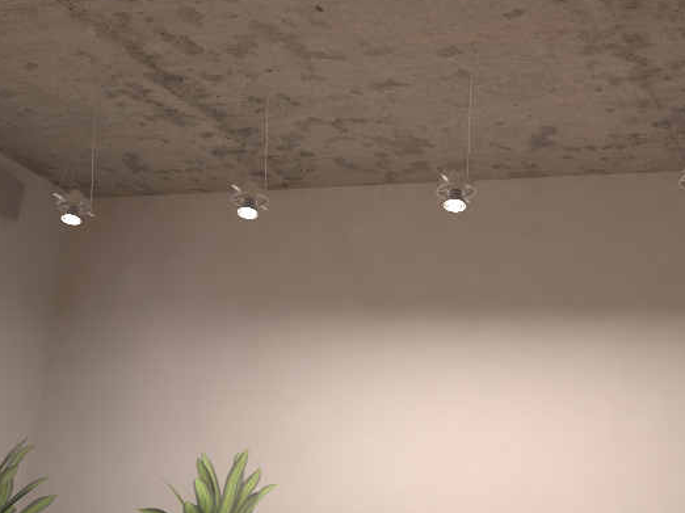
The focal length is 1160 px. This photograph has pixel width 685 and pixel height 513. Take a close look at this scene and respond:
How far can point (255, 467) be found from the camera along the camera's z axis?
494cm

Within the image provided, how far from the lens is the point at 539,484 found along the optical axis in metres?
4.32

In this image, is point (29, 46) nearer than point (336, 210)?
Yes

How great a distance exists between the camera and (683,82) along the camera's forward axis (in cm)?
384

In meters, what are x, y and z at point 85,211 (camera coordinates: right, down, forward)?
(-1.02, -0.17, 4.78)

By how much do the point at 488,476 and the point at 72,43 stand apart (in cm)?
220

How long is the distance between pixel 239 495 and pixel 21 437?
172cm

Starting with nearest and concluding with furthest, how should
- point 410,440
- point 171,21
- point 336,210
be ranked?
point 171,21
point 410,440
point 336,210

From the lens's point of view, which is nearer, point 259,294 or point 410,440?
point 410,440

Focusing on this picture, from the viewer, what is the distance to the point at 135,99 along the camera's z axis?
4.68 meters

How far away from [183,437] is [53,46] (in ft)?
5.81

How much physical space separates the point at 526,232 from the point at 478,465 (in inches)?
38.2

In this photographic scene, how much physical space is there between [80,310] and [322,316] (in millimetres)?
1337

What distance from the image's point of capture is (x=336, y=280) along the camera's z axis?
16.6 ft

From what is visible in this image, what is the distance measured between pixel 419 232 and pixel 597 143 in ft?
3.00

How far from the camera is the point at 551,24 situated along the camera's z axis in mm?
3641

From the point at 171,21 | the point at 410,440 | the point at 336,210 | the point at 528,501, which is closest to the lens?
the point at 171,21

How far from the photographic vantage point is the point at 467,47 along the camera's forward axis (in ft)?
12.7

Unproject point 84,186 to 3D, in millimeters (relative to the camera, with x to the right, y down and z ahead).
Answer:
(-1229, -322, 5760)

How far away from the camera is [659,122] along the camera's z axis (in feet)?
13.6

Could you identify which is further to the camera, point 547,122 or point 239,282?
point 239,282

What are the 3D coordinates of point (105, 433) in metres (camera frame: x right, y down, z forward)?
(-1.09, 0.82, 5.38)

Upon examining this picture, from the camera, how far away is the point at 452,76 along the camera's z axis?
4.07 metres
